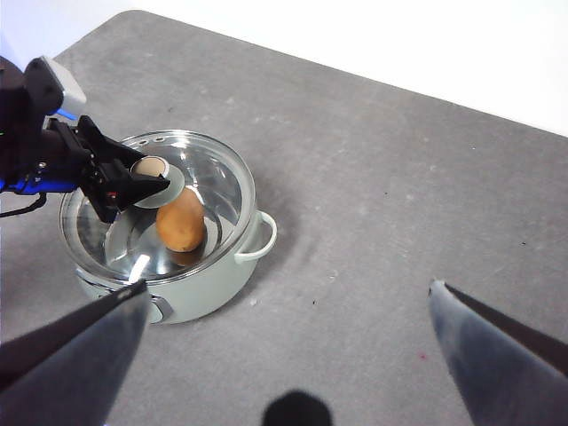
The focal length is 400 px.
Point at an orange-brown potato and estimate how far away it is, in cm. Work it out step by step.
Location: (181, 222)
Edge pixels: (162, 240), (202, 208)
Apparent size = sqrt((202 - 162)^2 + (240 - 208)^2) = 51 px
Real size ≈ 6.7 cm
Distance = focal length * real size / apparent size = 400 * 6.7 / 51 = 52.5 cm
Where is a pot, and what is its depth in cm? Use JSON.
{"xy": [200, 293], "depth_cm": 48.0}
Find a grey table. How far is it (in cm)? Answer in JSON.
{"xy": [399, 196], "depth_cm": 68.2}
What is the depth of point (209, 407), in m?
0.489
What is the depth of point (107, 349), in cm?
10.1
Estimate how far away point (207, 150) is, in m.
0.553
